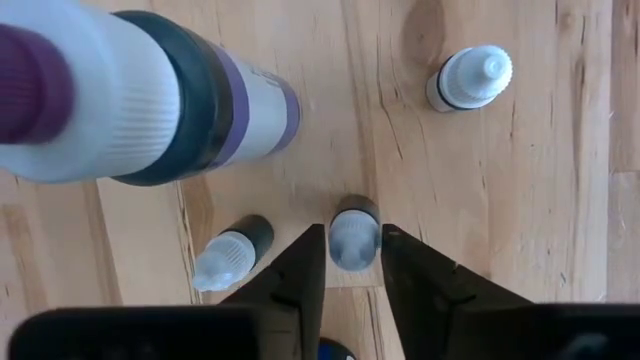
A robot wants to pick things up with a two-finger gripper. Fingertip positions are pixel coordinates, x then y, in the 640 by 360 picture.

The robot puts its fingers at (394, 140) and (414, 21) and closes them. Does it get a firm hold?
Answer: No

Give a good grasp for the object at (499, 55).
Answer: [[432, 31], [475, 138]]

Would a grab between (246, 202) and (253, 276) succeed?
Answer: Yes

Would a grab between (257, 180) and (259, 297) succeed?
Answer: No

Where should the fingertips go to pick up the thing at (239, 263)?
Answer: [[181, 231], [317, 251]]

